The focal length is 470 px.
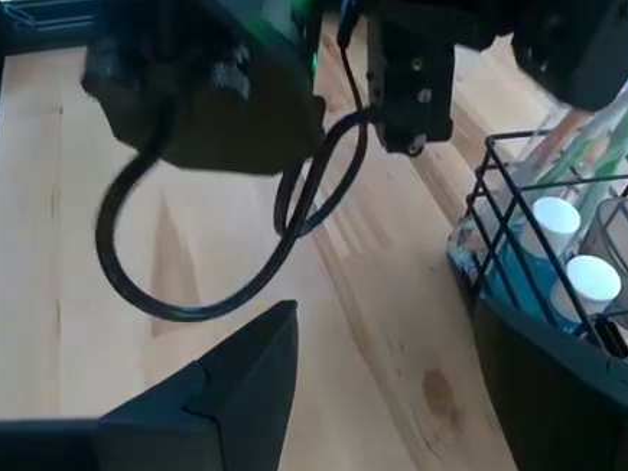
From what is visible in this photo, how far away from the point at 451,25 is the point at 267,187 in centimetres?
21.4

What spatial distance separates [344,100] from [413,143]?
24.5 cm

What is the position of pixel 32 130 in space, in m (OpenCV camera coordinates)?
(-0.233, -0.087, 0.403)

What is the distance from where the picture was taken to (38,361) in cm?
27.7

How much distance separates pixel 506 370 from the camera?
8.6 centimetres

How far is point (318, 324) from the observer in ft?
0.944

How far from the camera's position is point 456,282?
30.4 centimetres

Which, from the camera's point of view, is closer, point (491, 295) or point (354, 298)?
point (491, 295)

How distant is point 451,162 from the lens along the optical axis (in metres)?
0.375

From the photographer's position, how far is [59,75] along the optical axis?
45.2cm

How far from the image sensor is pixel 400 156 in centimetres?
37.9

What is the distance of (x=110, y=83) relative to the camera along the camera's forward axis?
0.120 m

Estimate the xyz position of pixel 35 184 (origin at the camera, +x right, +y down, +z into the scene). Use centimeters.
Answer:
(-20.8, -3.9, 36.4)

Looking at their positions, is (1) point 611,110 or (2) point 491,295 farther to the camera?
(2) point 491,295

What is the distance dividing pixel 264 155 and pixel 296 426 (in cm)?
16.7

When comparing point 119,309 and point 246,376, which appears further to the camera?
point 119,309

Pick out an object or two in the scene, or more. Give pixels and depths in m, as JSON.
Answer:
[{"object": "rack", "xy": [524, 237], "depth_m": 0.218}]

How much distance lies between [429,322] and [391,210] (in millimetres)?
94
